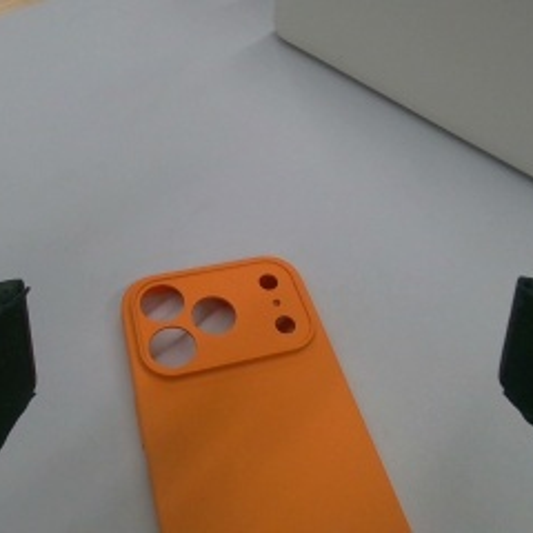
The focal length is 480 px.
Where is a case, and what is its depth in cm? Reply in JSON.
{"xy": [245, 423], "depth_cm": 16.4}
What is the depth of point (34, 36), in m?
0.312
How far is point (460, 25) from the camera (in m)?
0.237
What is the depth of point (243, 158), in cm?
25.6
